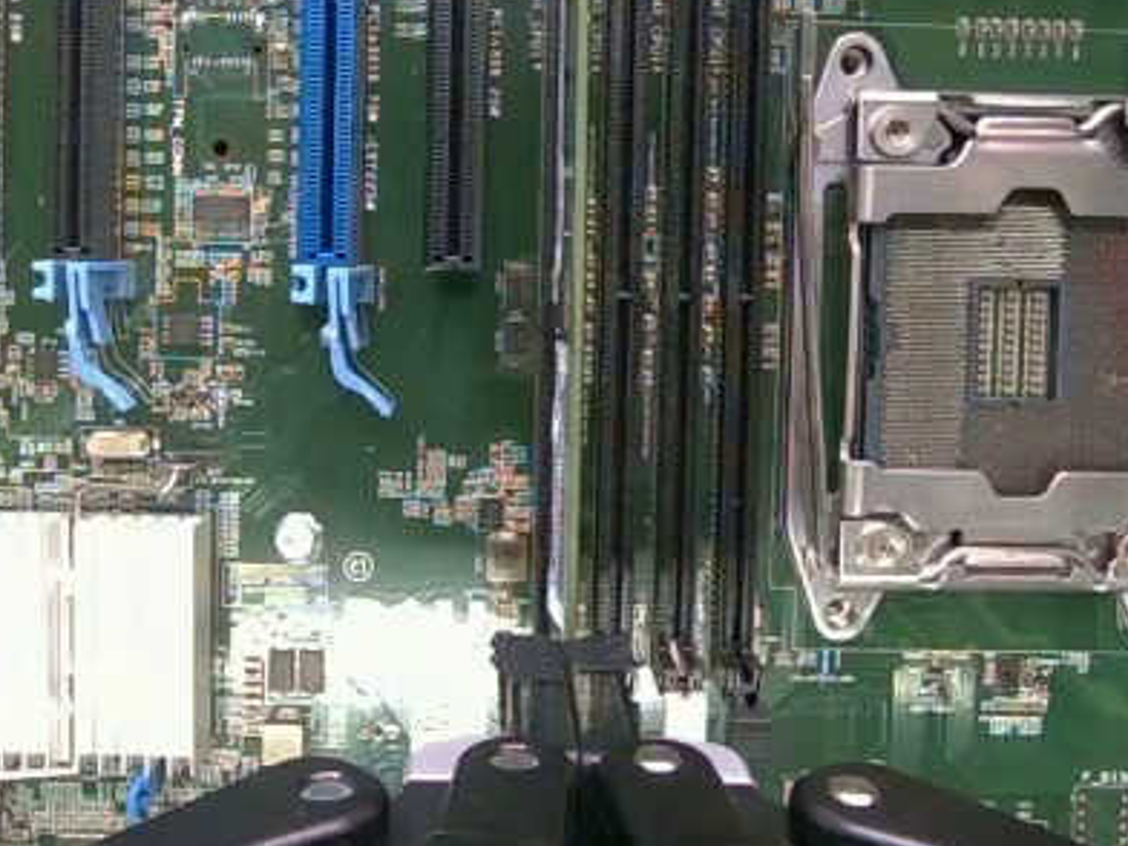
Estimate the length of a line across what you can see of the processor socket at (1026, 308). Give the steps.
Real size ≈ 8.3 cm
Endpoints: (1024, 587), (1028, 95)
Size in the image = √((1028 − 1024)² + (587 − 95)²) = 492 px
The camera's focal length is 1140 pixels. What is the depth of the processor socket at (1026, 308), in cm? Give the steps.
Depth = focal length × real size / size in the image = 1140 × 8.3 / 492 = 19.2 cm
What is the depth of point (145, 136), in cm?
19.1
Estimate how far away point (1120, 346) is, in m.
0.19
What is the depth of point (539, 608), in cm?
19.1
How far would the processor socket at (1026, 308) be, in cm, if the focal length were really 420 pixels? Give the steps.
Depth = focal length × real size / size in the image = 420 × 8.3 / 492 = 7.1 cm
